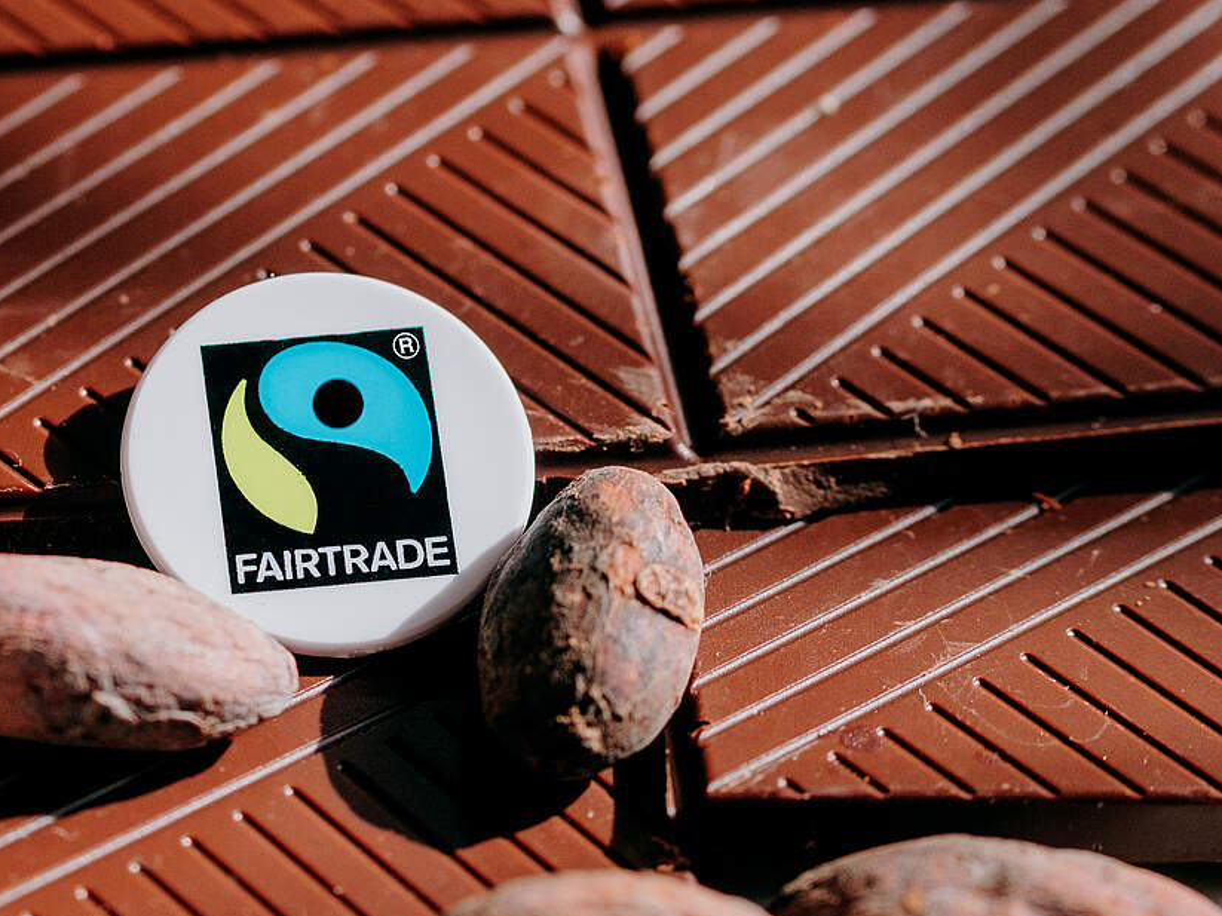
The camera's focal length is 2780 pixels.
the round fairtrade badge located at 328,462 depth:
5 inches
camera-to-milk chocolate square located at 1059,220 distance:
6 inches
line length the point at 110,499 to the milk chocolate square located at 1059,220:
2 inches
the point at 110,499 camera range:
5 inches
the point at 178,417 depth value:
5 inches
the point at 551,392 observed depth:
6 inches
